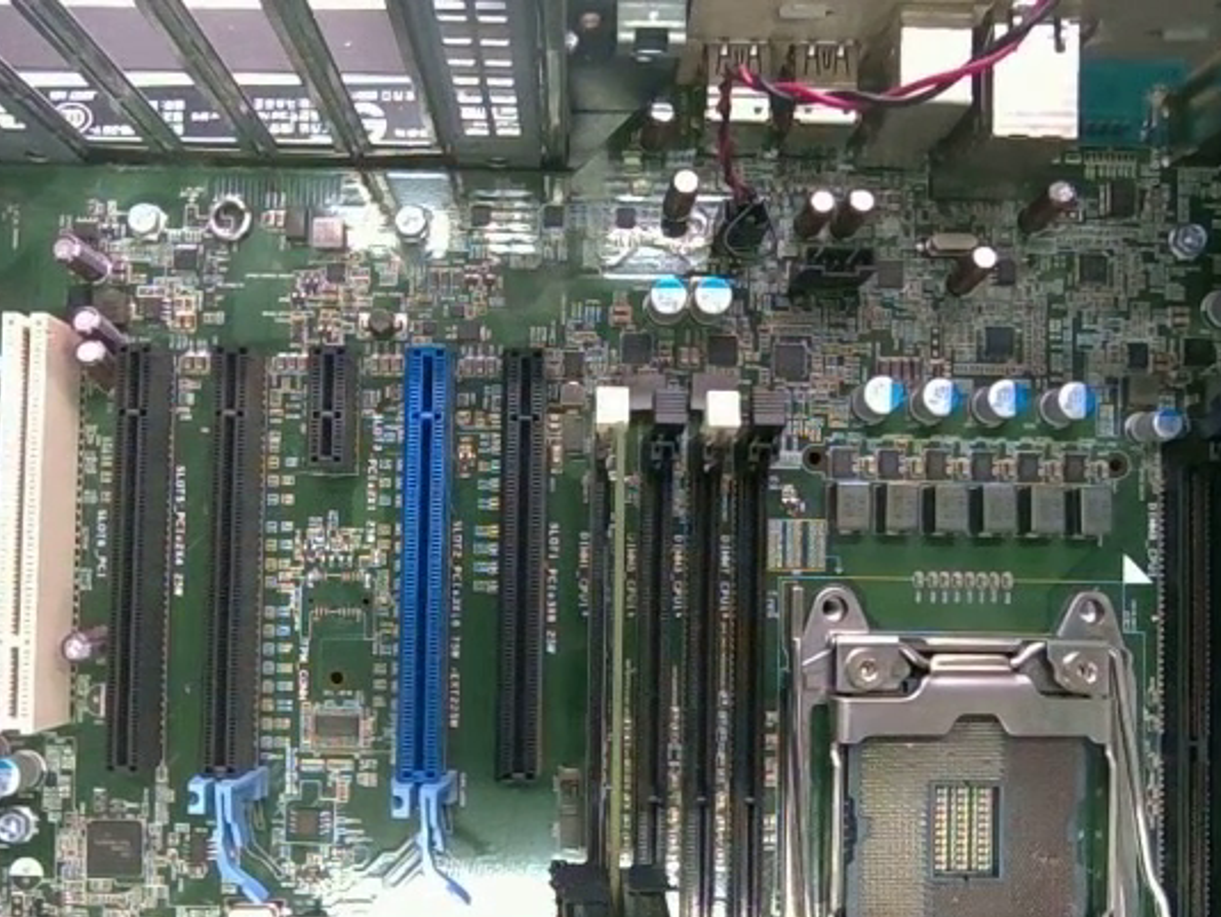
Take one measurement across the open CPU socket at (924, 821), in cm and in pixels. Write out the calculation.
Actual size ~ 7.9 cm
Edges: (781, 819), (1150, 826)
Size in the image = sqrt((1150 - 781)**2 + (826 - 819)**2) = 369 px
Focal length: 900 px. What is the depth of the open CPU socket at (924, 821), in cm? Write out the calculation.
Depth = focal length * actual size / size in the image = 900 * 7.9 / 369 = 19.3 cm
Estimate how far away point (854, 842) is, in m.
0.190
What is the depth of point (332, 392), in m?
0.193
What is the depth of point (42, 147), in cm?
19.1
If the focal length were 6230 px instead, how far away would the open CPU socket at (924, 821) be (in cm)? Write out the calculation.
Depth = focal length * actual size / size in the image = 6230 * 7.9 / 369 = 133.4 cm
